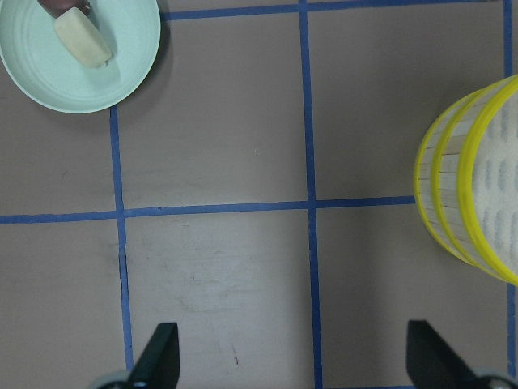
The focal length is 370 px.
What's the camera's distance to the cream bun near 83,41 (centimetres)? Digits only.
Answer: 42.0
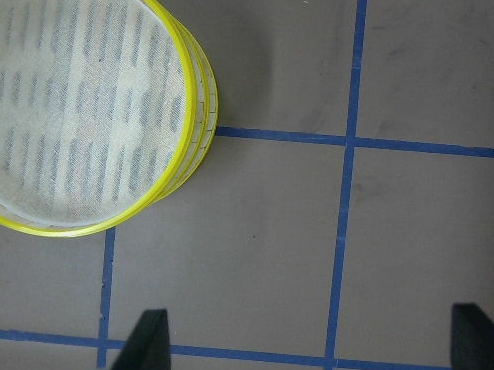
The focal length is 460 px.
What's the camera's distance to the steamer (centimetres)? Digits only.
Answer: 39.7
